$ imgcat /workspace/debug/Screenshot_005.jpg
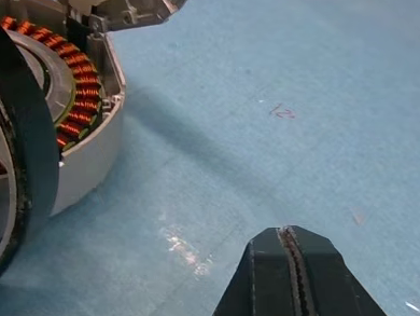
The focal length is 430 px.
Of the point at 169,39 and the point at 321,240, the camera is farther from the point at 169,39.
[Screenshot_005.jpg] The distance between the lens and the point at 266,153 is 18.9 cm.
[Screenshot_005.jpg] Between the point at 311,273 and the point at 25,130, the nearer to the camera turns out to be the point at 311,273.
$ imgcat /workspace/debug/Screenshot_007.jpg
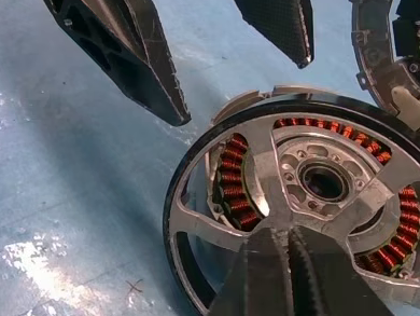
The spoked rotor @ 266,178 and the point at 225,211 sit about 2.4 cm from each other.
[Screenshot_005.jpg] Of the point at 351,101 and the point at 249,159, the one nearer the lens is the point at 249,159.
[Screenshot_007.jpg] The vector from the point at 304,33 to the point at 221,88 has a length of 8.4 cm.
